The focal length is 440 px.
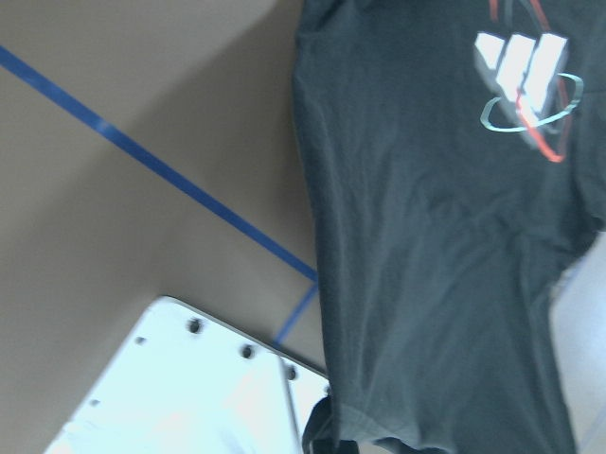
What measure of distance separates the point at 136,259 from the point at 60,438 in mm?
144

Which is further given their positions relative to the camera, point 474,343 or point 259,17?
point 474,343

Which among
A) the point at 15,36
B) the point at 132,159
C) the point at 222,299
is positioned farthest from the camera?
the point at 222,299

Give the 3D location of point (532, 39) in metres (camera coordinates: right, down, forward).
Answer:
(0.247, -0.206, 0.474)

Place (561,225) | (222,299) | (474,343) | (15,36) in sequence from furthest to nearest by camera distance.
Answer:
(561,225) → (474,343) → (222,299) → (15,36)

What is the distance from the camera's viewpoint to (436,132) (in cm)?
43.7

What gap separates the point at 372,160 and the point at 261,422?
0.26m

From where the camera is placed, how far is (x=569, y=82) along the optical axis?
522mm

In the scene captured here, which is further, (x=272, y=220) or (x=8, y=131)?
(x=272, y=220)

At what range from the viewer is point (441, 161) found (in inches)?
17.71

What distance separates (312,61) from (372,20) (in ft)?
0.22

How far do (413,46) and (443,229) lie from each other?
188 mm

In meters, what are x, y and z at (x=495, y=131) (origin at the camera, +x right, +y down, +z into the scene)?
(0.208, -0.106, 0.477)

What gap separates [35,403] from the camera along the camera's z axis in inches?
13.05

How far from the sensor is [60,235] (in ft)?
1.02

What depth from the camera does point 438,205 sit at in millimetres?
461

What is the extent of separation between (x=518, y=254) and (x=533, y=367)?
146 millimetres

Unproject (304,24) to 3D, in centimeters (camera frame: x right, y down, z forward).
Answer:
(0.1, -16.3, 34.8)

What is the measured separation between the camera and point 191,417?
369mm

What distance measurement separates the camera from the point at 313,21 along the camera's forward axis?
1.151ft

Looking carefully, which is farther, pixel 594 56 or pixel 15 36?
pixel 594 56

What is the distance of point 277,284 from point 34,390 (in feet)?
0.68

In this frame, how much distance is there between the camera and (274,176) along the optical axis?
37.8cm
